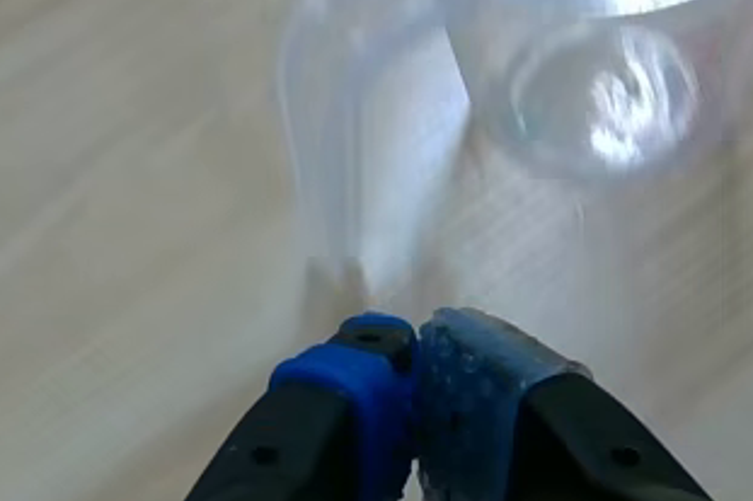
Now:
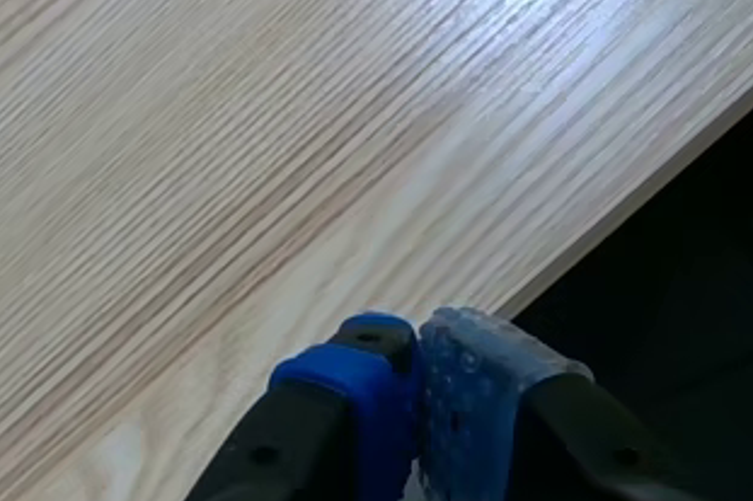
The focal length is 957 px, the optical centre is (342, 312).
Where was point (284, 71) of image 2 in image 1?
out of view
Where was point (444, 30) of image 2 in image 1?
out of view
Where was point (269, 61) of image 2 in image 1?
out of view
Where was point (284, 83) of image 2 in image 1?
out of view
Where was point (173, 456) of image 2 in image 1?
out of view
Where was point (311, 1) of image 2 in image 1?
out of view
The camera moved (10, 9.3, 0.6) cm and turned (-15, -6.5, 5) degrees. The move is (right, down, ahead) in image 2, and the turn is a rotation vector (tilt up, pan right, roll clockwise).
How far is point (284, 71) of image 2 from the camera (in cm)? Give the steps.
Match in image 1: out of view, so can't triangulate
Depth ≈ 21.4 cm
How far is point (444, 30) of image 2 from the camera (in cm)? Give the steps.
Match in image 1: out of view, so can't triangulate
Depth ≈ 20.6 cm
